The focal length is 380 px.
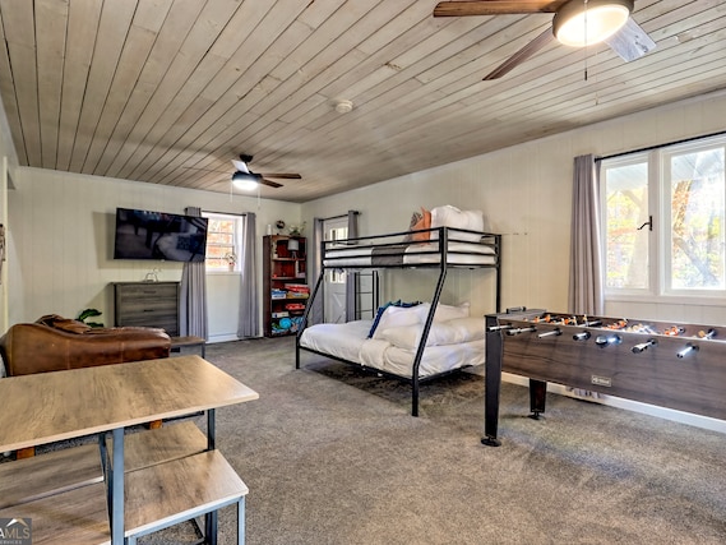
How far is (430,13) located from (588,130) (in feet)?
7.82

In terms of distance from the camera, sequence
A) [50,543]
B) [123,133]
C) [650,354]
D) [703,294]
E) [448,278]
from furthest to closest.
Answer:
[448,278] > [123,133] > [703,294] > [650,354] > [50,543]

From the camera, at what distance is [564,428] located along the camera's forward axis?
283 centimetres

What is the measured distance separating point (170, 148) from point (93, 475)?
351 centimetres

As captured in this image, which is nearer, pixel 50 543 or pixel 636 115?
pixel 50 543

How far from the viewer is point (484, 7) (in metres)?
1.60

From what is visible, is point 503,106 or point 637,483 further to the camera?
point 503,106

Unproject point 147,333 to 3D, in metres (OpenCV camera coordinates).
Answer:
(-1.65, 0.47, 2.85)

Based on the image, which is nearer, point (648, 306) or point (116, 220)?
point (648, 306)

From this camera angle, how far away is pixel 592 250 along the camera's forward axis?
11.1 ft

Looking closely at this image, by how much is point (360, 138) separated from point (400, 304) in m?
1.93

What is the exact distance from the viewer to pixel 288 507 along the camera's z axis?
1891 millimetres

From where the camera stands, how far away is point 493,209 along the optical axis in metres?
4.33

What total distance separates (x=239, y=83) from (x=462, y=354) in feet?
9.79

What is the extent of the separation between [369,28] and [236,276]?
205 inches

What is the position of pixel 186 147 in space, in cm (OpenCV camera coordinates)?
(-190, -134, 401)

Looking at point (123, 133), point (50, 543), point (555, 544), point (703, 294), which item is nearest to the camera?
point (50, 543)

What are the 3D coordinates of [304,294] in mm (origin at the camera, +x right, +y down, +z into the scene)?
(-1089, 401, 6900)

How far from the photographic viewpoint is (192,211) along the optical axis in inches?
230

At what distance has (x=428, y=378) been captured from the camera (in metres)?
3.27

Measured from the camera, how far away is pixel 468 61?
2.43 m

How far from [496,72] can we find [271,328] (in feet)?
18.0

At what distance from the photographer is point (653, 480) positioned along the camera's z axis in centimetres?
214
